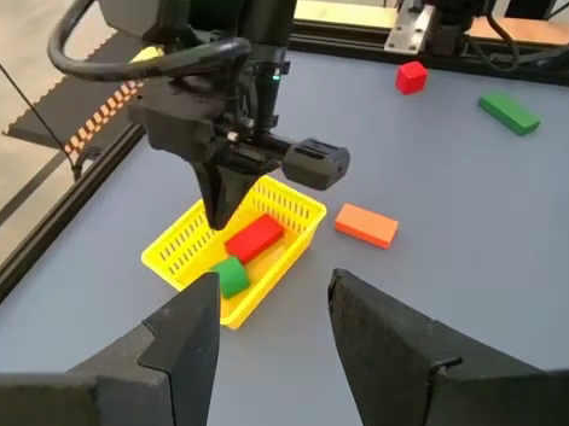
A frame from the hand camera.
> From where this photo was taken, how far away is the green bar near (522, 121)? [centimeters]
About 48.9 cm from the camera.
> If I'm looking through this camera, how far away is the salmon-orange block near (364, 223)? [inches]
Close to 16.8 in.
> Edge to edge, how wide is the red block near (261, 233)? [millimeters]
That'd be about 33 mm.
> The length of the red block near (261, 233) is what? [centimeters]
Around 6.1 cm long.
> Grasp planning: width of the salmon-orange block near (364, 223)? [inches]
I'd put it at 1.4 in.
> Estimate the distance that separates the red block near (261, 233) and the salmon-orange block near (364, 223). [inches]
It comes to 4.4 in.
